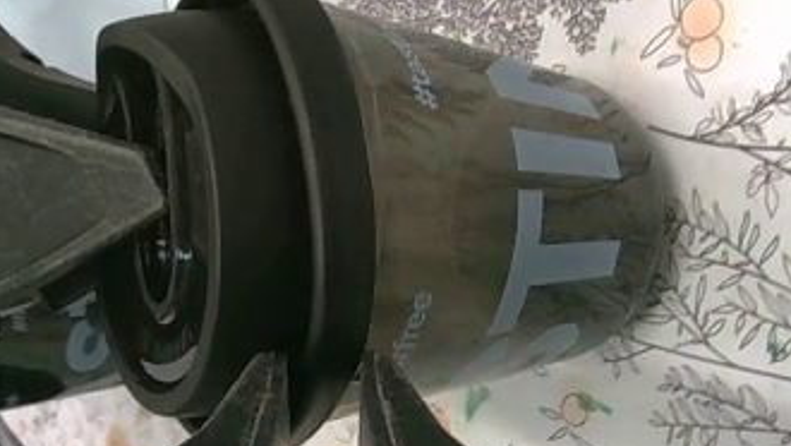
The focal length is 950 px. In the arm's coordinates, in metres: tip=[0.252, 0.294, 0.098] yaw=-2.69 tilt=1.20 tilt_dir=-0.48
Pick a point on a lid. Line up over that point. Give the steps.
Lid: pixel (264, 152)
Spot straight below the gripper: (462, 365)
Gap right in the image ≈ 0.001 m
Gap up in the image ≈ 0.035 m
Image right, in the arm's axes = (cos(yaw), sin(yaw)) = (cos(-2.69), sin(-2.69)) = (-0.900, -0.436)
Image up, in the arm's axes = (-sin(yaw), cos(yaw)) = (0.436, -0.900)
Move = gap right * image right + gap up * image up = 0.001 * (-0.900, -0.436) + 0.035 * (0.436, -0.900) = (0.014, -0.032) m
New position = tip + move = (0.252, 0.294) + (0.014, -0.032) = (0.266, 0.262) m
Distance to move = sqrt(0.014^2 + (-0.032)^2) = 0.035 m
Lined up to begin with (within 0.02 m)? 0.035 >= 0.02, so no
